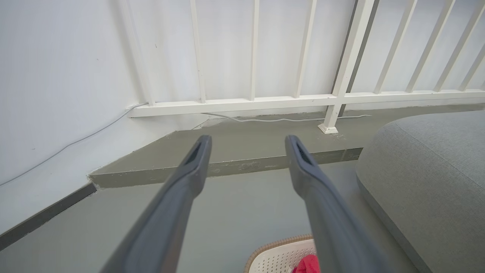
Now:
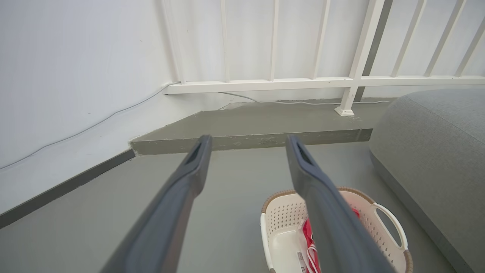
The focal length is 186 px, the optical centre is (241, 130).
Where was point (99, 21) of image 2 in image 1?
[40, 40]
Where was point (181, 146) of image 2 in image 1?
[151, 177]
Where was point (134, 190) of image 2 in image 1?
[94, 237]
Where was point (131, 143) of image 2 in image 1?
[90, 177]
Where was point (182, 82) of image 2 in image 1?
[150, 103]
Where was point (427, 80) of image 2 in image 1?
[409, 96]
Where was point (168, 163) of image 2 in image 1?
[137, 196]
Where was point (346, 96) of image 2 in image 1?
[330, 113]
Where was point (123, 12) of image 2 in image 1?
[71, 27]
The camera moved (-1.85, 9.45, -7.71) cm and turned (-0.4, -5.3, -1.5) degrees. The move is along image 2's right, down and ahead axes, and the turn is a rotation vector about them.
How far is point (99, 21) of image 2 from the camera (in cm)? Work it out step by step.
Same point in image 1: (40, 40)
Lens distortion: too large to triangulate
Depth ≈ 55.3 cm
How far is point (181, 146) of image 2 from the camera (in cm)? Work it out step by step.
Same point in image 1: (151, 177)
Lens distortion: small
Corrected for the turn = (151, 177) rotated by (0.4, 5.3, 1.5) degrees = (170, 172)
Parallax in y = 172 - 146 = 26 px
Pixels from centre = 172 - 130 = 42 px
Depth = (focal length * move down - pixels from centre * move ahead) / parallax = (186 * 9.45 - 42 * (-7.71)) / 26 = (1757.7 - (-323.82)) / 26 = 2081.52 / 26 = 80.1 cm
